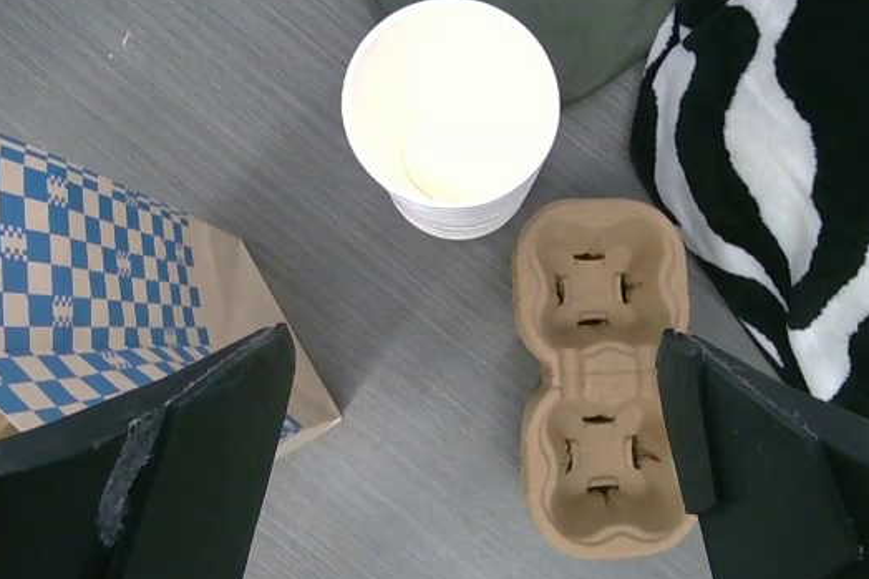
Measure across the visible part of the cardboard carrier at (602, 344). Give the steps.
True size: about 21.2 cm
Edge pixels: (597, 200), (611, 558)
Size in pixels = sqrt((611 - 597)^2 + (558 - 200)^2) = 358 px
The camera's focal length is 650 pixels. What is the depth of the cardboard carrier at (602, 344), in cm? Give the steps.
Distance from the camera = focal length * true size / size in pixels = 650 * 21.2 / 358 = 38.5 cm
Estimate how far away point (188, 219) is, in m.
0.377
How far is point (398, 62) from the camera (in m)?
0.266
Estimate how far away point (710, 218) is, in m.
0.432
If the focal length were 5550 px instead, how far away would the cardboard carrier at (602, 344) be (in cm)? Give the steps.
Distance from the camera = focal length * true size / size in pixels = 5550 * 21.2 / 358 = 328.7 cm
